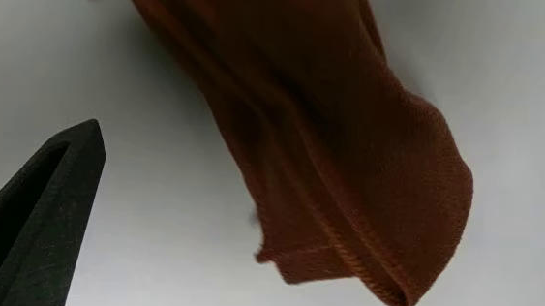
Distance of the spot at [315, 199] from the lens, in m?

0.217

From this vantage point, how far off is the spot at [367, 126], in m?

0.213

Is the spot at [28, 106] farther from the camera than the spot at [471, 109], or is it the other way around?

spot at [471, 109]

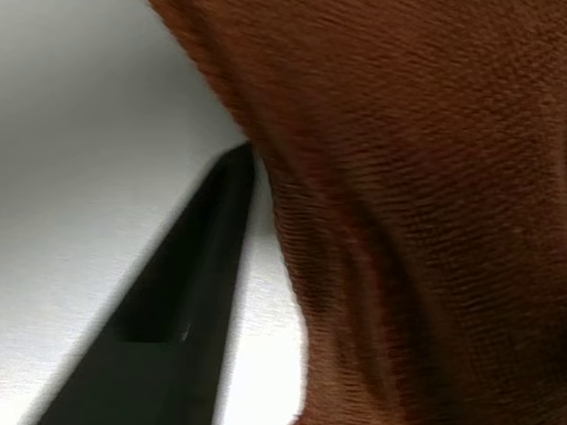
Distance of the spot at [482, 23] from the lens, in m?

0.098

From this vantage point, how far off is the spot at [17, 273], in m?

0.153

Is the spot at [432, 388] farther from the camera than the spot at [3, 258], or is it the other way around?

spot at [3, 258]

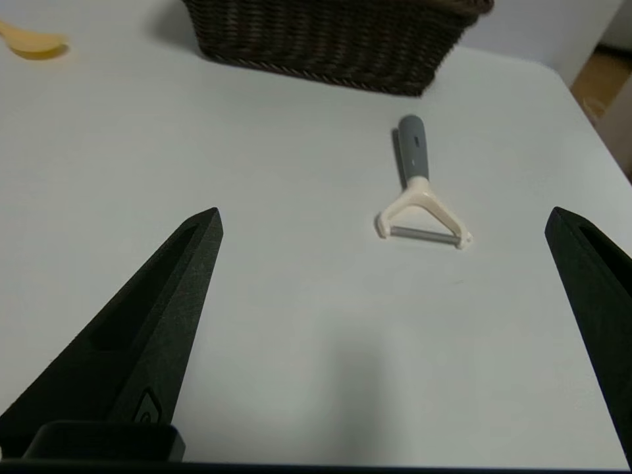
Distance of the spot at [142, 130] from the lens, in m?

0.344

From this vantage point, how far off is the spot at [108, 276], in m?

0.250

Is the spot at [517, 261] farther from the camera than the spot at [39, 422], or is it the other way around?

spot at [517, 261]

